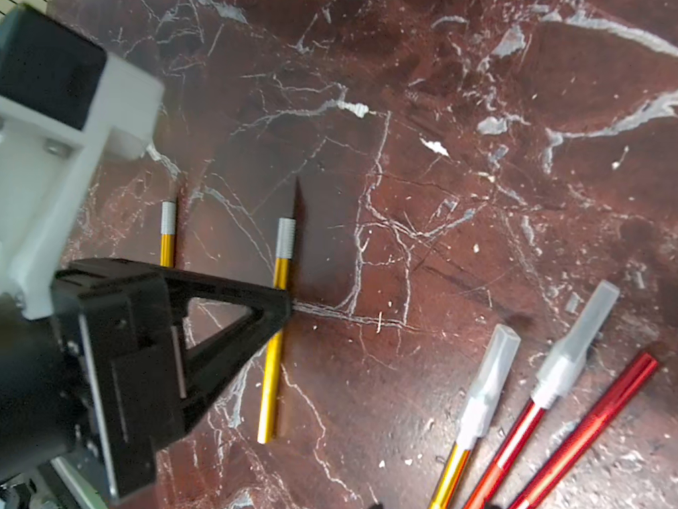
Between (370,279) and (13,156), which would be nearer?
(13,156)

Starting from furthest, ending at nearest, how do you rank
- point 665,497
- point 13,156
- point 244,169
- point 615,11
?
1. point 244,169
2. point 13,156
3. point 615,11
4. point 665,497

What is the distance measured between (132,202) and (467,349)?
286mm

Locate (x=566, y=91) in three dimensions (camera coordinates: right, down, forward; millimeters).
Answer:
(87, -58, 160)

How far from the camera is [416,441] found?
0.195 metres

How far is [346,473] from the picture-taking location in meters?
0.221

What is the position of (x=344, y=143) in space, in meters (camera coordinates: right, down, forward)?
(0.005, -0.052, 0.234)

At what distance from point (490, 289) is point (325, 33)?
156 millimetres

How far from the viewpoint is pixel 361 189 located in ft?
0.740

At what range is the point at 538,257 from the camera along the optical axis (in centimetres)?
16.4

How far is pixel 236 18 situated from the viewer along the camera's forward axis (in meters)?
0.301

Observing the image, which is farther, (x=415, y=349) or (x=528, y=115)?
(x=415, y=349)

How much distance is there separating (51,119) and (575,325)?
187 mm

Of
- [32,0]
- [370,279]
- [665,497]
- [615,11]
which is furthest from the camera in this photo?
[32,0]

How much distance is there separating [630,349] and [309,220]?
0.165 meters

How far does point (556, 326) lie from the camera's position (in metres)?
0.157

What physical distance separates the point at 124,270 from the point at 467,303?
133 mm

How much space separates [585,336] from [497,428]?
0.175 feet

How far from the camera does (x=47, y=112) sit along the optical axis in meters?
0.172

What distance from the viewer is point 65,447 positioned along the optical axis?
0.574 feet

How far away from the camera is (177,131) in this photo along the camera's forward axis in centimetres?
33.7

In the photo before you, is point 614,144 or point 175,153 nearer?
point 614,144

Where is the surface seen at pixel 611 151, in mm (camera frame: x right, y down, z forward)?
(98, -35, 148)
